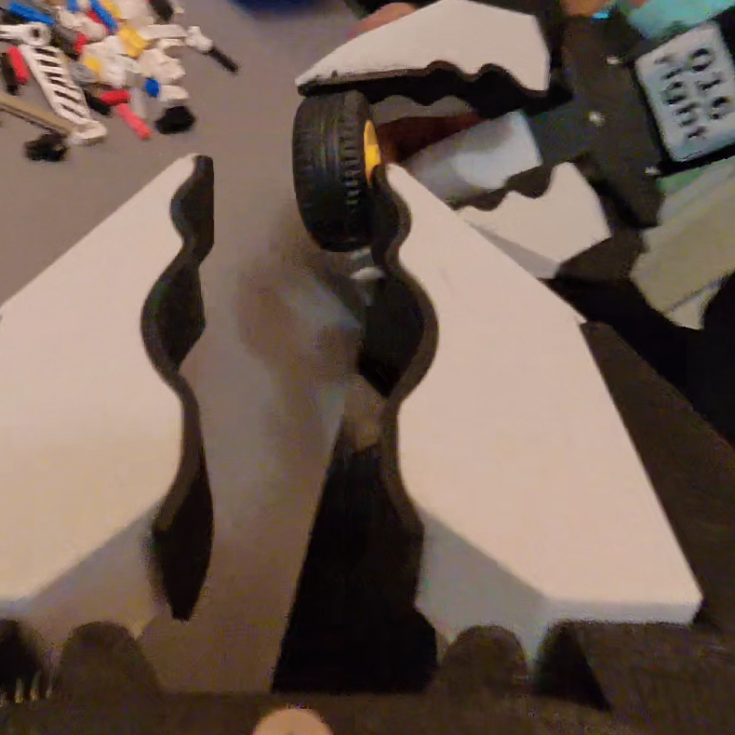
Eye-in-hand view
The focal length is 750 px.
Of the spot at (292, 437) and the spot at (298, 660), the lower depth value goes to the spot at (298, 660).
Comparing how far the spot at (693, 46) and the spot at (670, 551) are from the camera, the farther is the spot at (693, 46).
The camera is separated from the spot at (532, 64) by eight inches.
